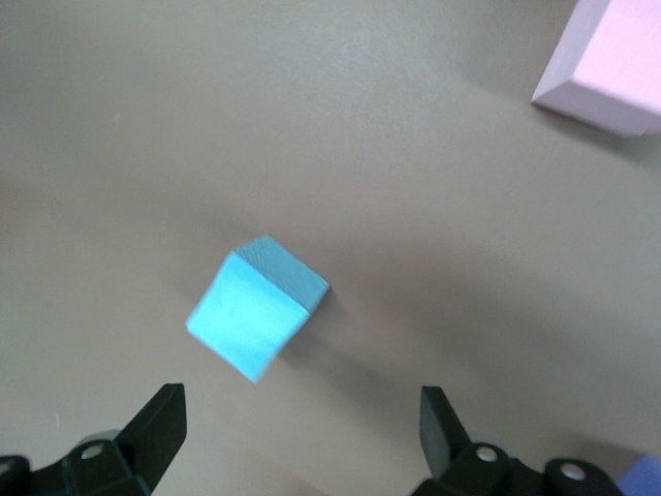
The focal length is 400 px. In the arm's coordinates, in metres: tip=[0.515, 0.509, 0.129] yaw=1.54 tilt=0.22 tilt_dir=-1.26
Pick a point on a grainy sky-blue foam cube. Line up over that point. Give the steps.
Grainy sky-blue foam cube: pixel (264, 293)
Where the gripper would land: (354, 295)
Offset right in the image ~ -0.047 m
Offset up in the image ~ 0.017 m
Image right, in the arm's axes = (cos(yaw), sin(yaw)) = (cos(1.54), sin(1.54)) = (0.031, 1.000)
Image up, in the arm's axes = (-sin(yaw), cos(yaw)) = (-1.000, 0.031)
Move = offset right * image right + offset up * image up = -0.047 * (0.031, 1.000) + 0.017 * (-1.000, 0.031) = (-0.018, -0.046) m
Goal = tip + move = (0.515, 0.509) + (-0.018, -0.046) = (0.497, 0.463) m
Distance to move = sqrt((-0.018)**2 + (-0.046)**2) = 0.049 m
Lined up already (within 0.02 m)? 0.049 >= 0.02, so no
